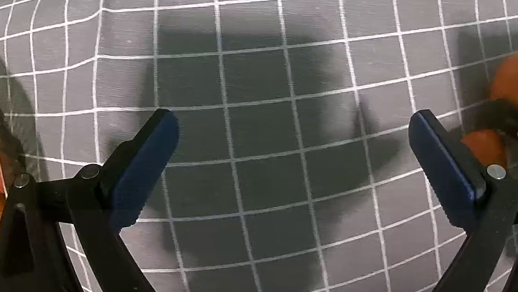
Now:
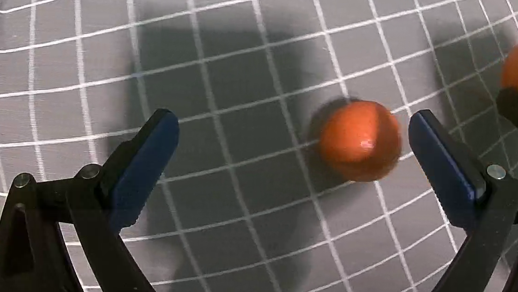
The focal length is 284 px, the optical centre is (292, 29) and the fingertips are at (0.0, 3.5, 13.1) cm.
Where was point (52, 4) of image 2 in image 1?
[181, 12]
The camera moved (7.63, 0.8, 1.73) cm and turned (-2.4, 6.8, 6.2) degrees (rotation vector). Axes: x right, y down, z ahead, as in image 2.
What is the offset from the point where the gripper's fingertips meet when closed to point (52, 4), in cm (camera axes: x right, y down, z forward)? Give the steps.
In image 1: (181, 12)
Lens distortion: too large to triangulate
Depth by eye ≈ 14.5 cm
Right of the camera ≈ -16.7 cm
Down from the camera ≈ -1.7 cm
Offset = (right, down, depth) - fingertips = (-16.7, -1.7, 14.5) - (0.0, 3.5, 13.1) = (-16.7, -5.2, 1.4) cm
Would the fingertips close on that exact spot? no
